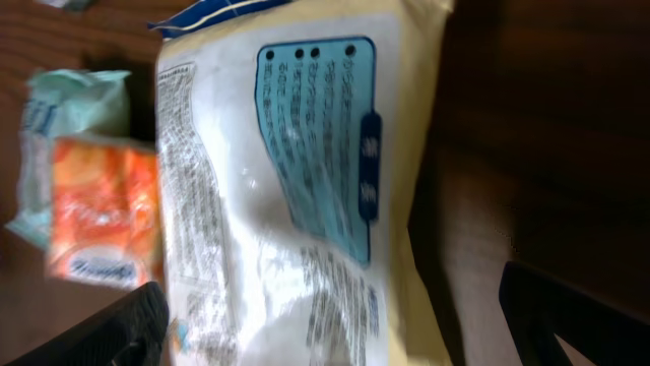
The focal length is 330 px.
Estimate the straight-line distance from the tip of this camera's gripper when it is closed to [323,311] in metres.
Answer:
0.008

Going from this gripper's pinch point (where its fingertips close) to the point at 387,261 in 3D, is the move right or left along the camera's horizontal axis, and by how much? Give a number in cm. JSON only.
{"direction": "right", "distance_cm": 1.8}

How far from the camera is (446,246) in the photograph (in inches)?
4.54

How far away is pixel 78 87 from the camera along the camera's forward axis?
171 millimetres

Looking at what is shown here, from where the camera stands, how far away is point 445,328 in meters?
0.118

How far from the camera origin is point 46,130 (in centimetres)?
17.1

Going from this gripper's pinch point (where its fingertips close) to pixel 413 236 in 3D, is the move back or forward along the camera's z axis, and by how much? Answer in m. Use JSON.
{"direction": "forward", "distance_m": 0.026}

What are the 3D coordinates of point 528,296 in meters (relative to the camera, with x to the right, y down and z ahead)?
(0.051, 0.028, 0.081)

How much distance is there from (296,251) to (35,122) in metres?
0.168

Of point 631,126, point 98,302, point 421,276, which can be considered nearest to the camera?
point 631,126

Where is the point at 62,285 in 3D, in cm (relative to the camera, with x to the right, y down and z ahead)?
(-20.4, 8.1, 25.6)

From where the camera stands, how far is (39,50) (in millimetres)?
236

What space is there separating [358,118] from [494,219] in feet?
0.190

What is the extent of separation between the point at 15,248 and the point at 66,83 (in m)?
0.213

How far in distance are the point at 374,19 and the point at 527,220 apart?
7.6cm

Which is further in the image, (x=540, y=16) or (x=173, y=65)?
(x=173, y=65)

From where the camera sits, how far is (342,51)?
3.46 inches

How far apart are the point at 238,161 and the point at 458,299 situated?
0.089 metres

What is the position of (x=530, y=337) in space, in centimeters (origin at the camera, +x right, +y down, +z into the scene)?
(5.3, 3.9, 8.2)

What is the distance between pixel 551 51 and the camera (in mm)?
95

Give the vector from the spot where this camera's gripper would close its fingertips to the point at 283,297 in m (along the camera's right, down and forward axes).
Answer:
(-0.012, 0.003, 0.012)

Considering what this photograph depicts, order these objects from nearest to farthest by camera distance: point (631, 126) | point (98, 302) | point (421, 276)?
1. point (631, 126)
2. point (421, 276)
3. point (98, 302)

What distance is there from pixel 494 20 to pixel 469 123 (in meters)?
0.032

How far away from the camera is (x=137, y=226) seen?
0.158 m

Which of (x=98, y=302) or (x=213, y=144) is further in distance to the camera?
(x=98, y=302)

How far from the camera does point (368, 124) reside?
8.8 cm

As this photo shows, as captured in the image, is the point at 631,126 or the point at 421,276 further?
the point at 421,276
